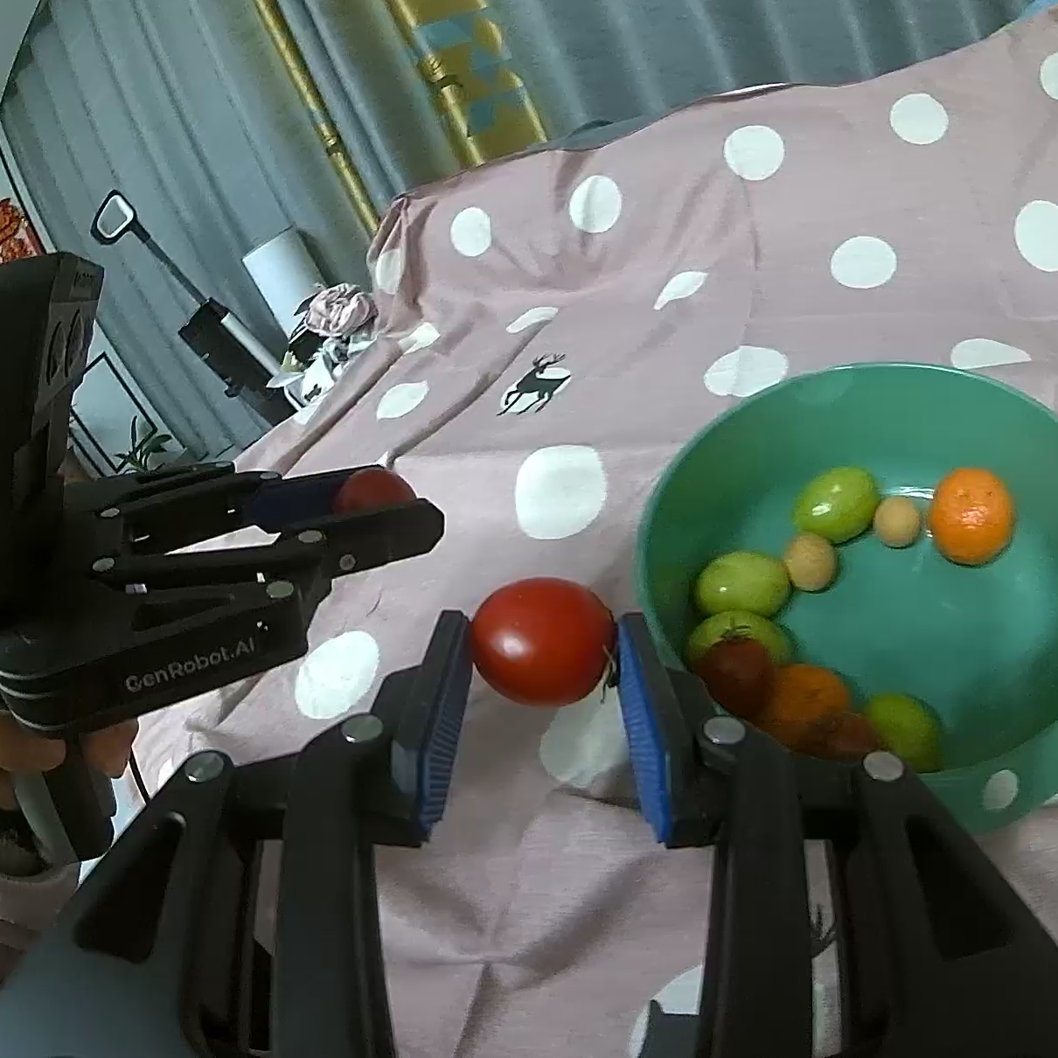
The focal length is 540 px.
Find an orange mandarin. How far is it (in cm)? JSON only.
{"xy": [970, 514], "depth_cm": 18.7}
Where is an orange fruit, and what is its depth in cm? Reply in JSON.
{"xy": [807, 694], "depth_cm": 16.8}
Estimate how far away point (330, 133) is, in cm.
97.7
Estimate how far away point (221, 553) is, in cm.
12.1
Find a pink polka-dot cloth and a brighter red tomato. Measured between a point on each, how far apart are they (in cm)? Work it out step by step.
Pink polka-dot cloth: at (807, 289), depth ≈ 43.6 cm
Brighter red tomato: at (542, 642), depth ≈ 10.9 cm
Offset across the image ≈ 32.9 cm
Depth offset = 43.6 − 10.9 = 32.7 cm
Distance = √(offset across the image² + depth offset²) = √(32.9² + 32.7²) = 46.4 cm
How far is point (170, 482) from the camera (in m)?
0.159
